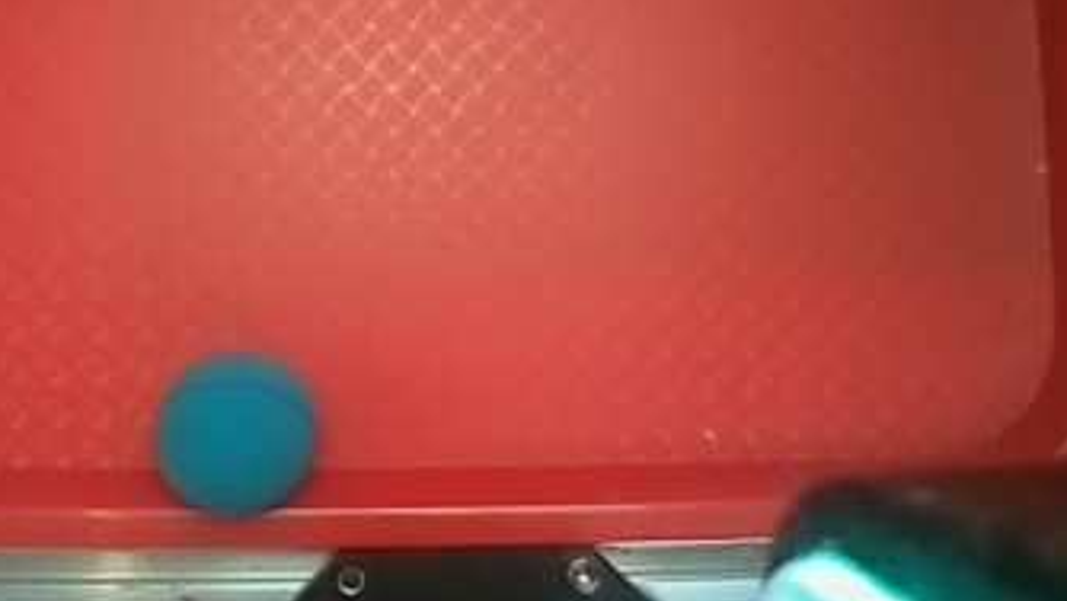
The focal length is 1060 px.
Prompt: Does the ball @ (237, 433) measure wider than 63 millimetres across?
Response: Nope

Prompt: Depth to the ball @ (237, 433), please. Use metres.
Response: ~0.252 metres

